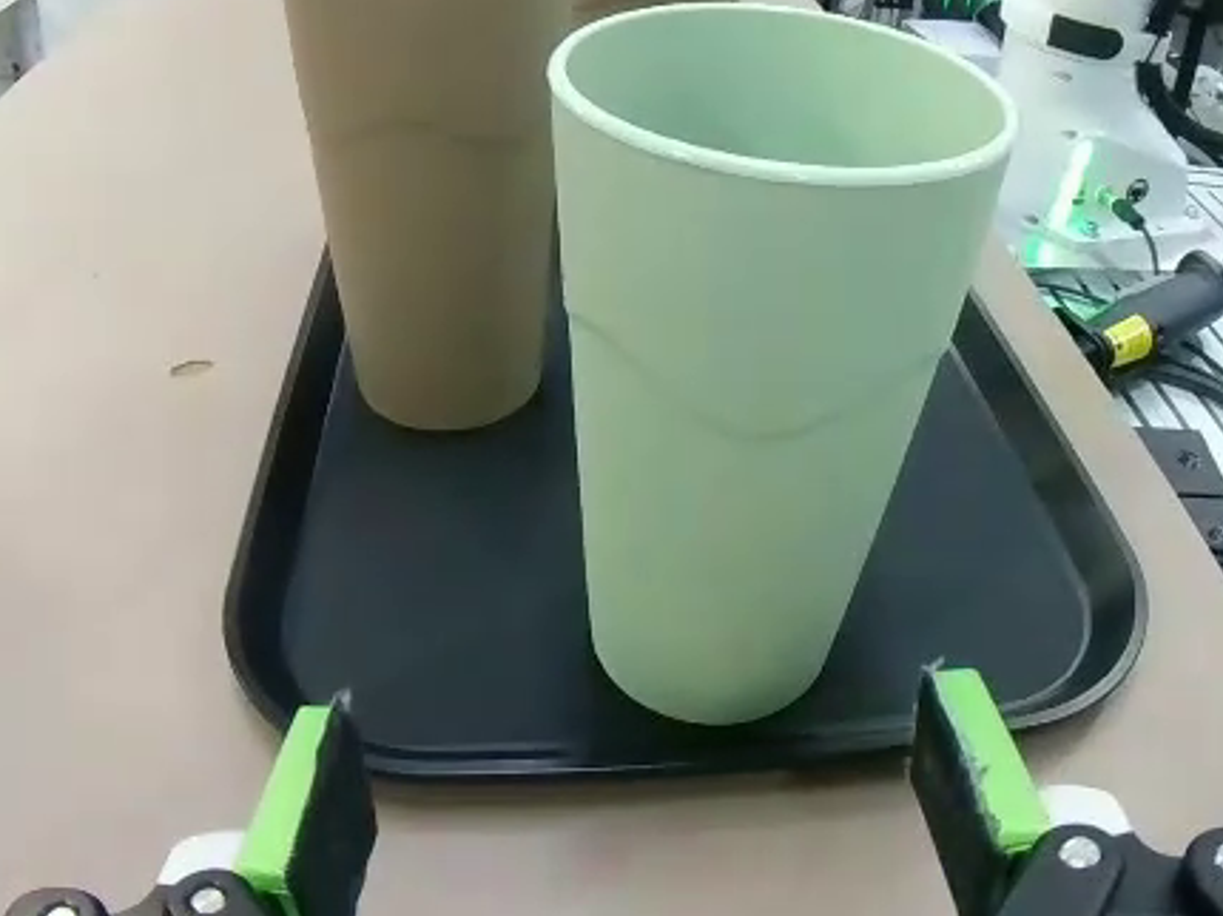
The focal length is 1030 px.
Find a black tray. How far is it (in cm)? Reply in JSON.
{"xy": [445, 615], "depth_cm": 27.5}
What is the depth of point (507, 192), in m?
0.286
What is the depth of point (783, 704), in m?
0.253
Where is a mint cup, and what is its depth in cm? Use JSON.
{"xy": [780, 174], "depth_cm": 14.8}
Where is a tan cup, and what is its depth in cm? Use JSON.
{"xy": [425, 9], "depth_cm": 24.0}
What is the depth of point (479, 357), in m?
0.320
